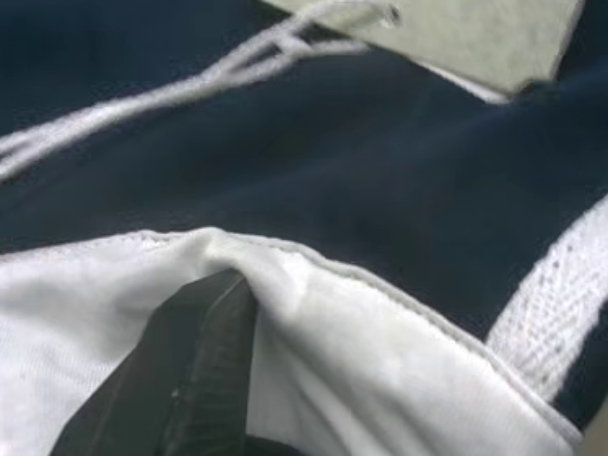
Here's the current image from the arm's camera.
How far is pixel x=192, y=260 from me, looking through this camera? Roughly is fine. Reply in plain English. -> Roughly 10 cm.
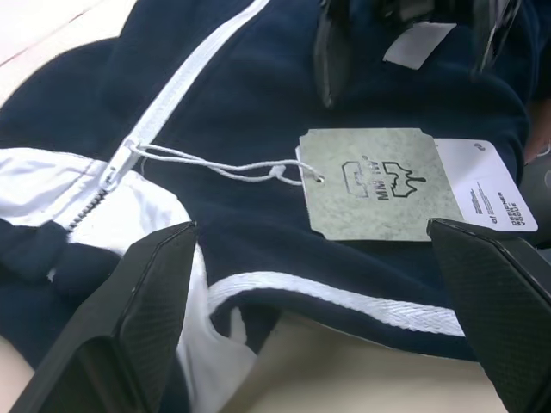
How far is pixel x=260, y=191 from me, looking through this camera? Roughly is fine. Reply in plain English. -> Roughly 16 cm.
